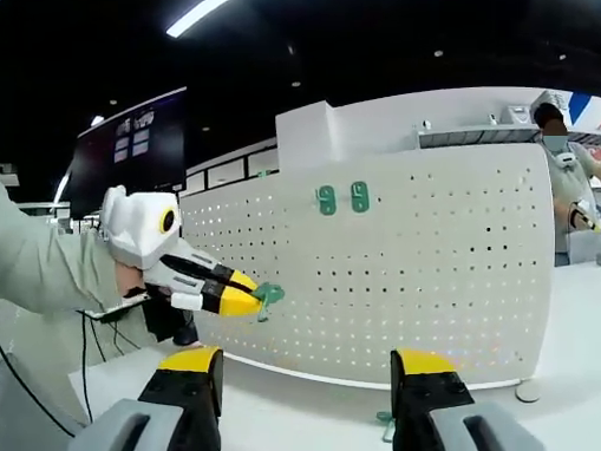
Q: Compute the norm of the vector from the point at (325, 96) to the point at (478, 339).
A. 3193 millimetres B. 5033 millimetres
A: A. 3193 millimetres
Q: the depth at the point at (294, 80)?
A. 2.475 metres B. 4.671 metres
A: A. 2.475 metres
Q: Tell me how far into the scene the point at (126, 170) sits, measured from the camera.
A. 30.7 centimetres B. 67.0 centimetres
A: B. 67.0 centimetres
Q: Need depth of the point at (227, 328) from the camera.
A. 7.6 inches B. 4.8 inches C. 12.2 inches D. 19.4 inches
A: D. 19.4 inches
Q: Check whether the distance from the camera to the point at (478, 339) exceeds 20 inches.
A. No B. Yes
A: A. No
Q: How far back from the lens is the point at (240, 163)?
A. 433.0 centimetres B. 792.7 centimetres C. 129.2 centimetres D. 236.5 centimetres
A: A. 433.0 centimetres
